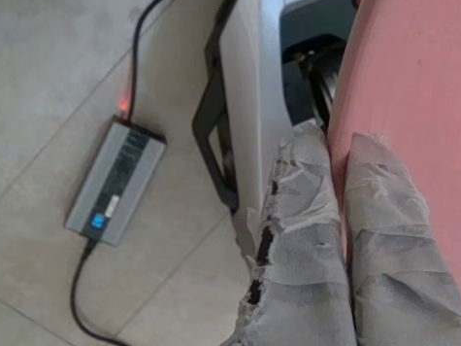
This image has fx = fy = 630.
* **the small grey box at <129, 155> max extent:** 0.21 m
* **gripper opening for the small grey box at <129, 155>:** 0.10 m
